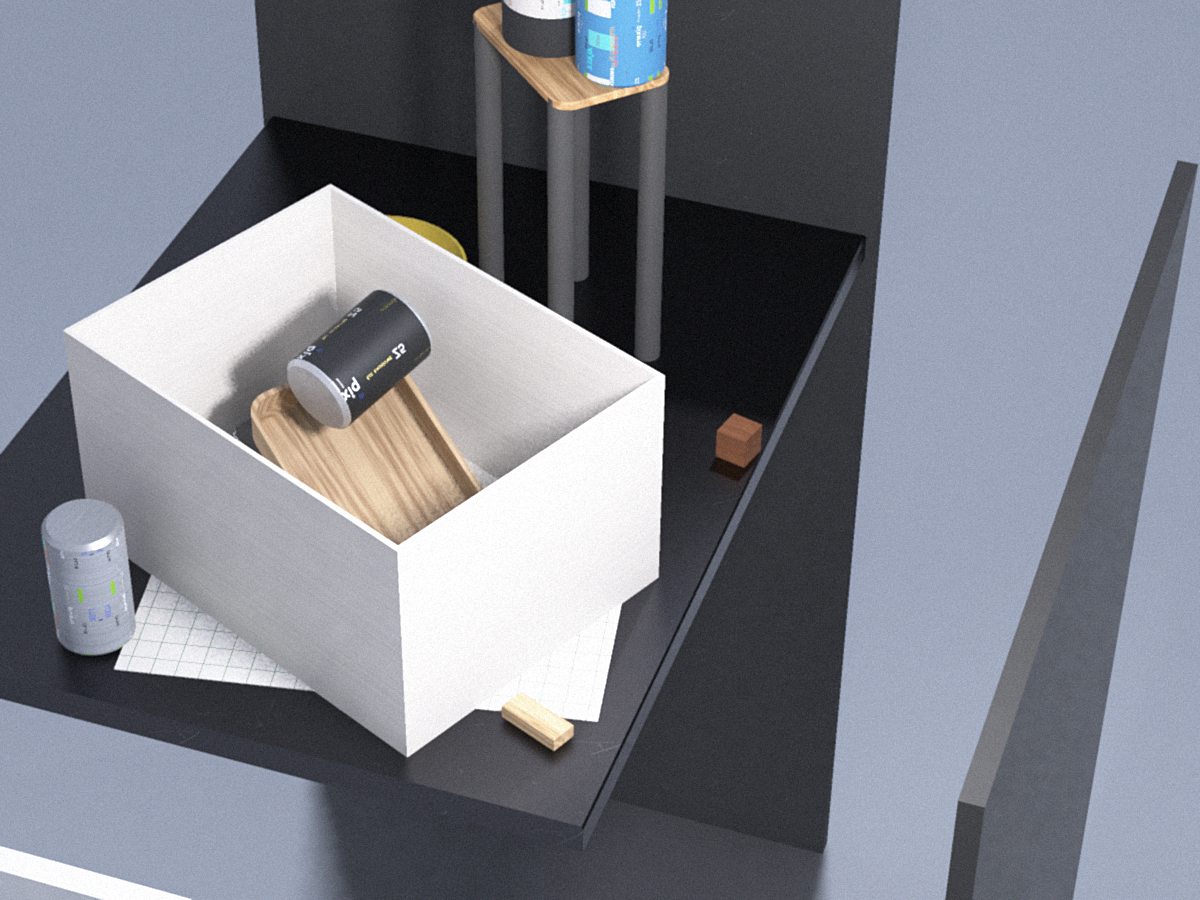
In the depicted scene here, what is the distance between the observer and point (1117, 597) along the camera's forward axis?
2.96m

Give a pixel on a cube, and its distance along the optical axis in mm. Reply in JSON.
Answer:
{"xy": [738, 440], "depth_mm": 2568}

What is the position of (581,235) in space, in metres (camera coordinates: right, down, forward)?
(-0.018, -0.208, 2.769)

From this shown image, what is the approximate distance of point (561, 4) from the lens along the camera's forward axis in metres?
2.49

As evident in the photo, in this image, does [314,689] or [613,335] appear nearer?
[314,689]

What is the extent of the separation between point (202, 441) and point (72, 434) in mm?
360

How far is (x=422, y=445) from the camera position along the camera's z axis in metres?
2.50

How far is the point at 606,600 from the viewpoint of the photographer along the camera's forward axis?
2419mm

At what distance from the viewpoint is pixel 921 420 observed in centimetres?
408.4

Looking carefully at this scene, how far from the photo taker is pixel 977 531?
389.8 cm

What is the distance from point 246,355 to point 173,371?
0.09 m

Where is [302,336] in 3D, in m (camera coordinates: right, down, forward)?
(-0.270, -0.103, 2.597)

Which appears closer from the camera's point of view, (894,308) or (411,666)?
(411,666)

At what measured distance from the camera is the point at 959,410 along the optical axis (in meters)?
4.10

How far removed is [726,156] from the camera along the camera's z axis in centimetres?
286.5

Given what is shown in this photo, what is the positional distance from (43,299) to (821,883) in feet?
5.23

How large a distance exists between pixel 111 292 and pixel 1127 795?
1.72 meters

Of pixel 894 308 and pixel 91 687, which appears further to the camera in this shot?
pixel 894 308
